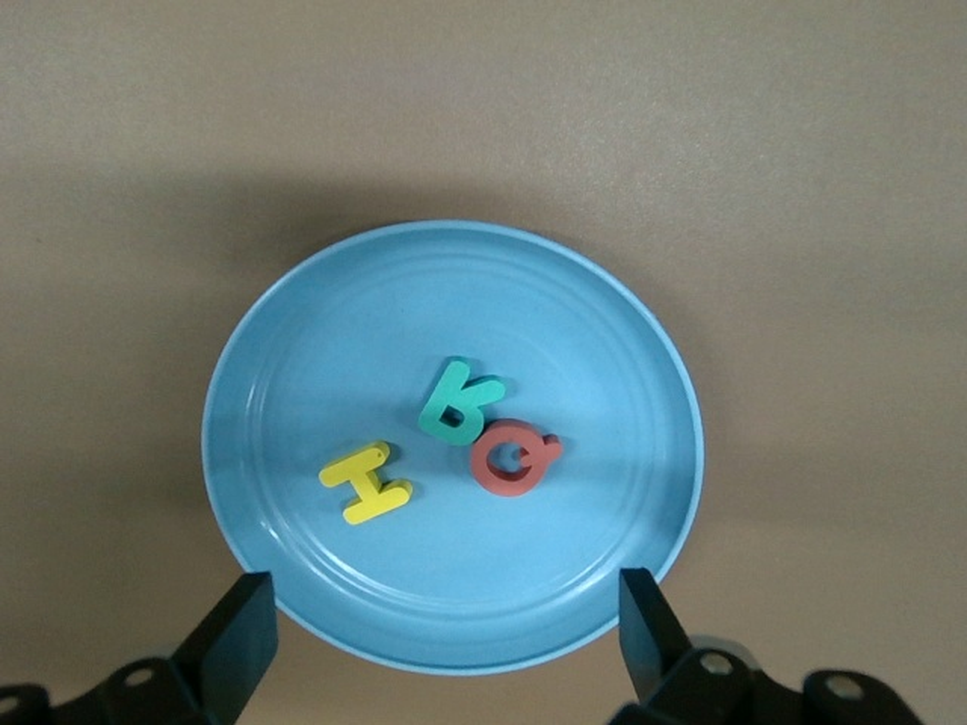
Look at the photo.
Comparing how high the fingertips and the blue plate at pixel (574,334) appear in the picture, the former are lower.
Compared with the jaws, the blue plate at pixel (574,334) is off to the right.
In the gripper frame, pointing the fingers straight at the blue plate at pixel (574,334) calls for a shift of 46 mm right and 64 mm up.
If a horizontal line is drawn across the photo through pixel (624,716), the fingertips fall above it.
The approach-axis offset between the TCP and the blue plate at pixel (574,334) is 74 mm.
